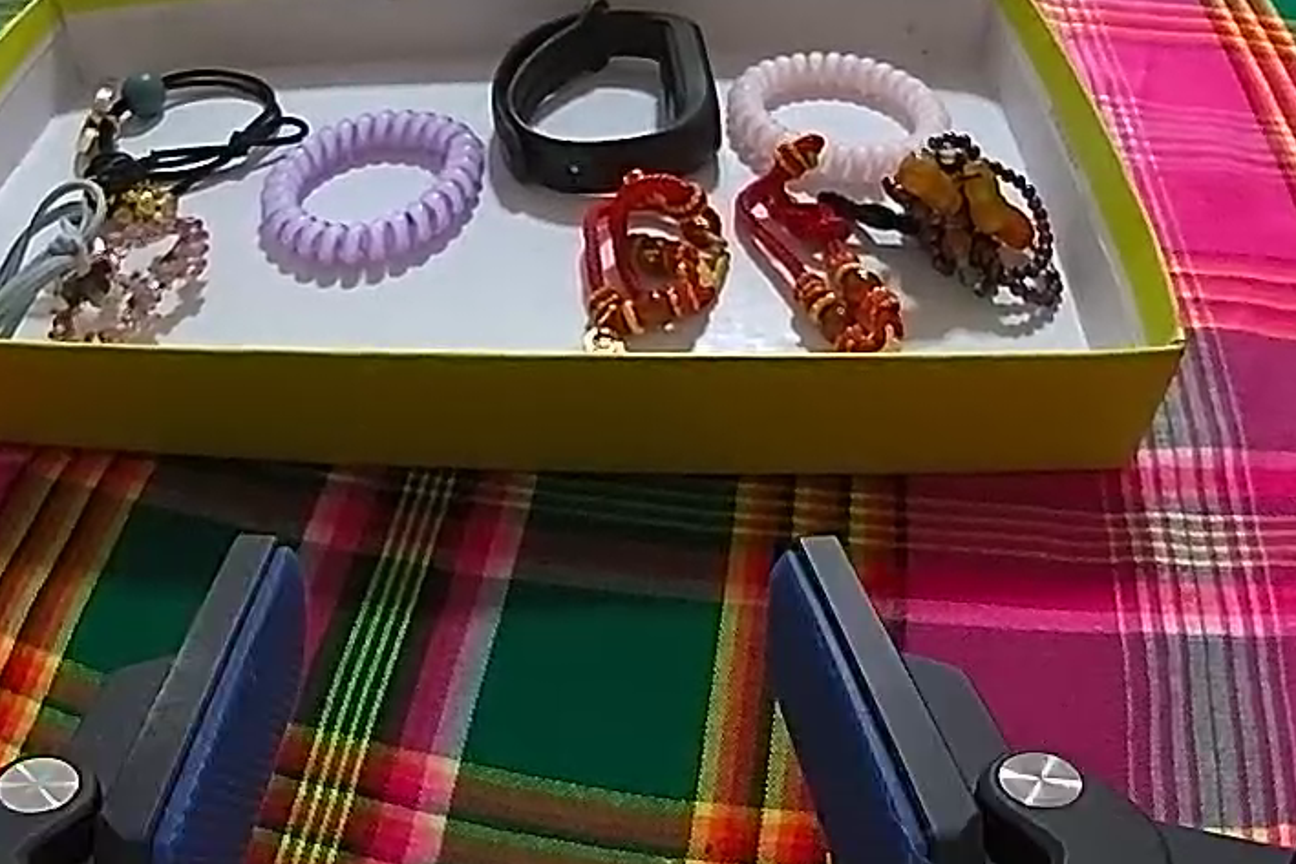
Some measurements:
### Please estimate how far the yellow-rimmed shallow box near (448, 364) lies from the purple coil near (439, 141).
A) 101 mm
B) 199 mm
A)

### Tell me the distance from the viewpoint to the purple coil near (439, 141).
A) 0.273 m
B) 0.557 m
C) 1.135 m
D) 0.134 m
A)

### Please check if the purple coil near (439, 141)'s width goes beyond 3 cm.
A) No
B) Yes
B)

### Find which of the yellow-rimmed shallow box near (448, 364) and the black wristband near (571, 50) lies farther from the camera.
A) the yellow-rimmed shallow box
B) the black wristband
B)

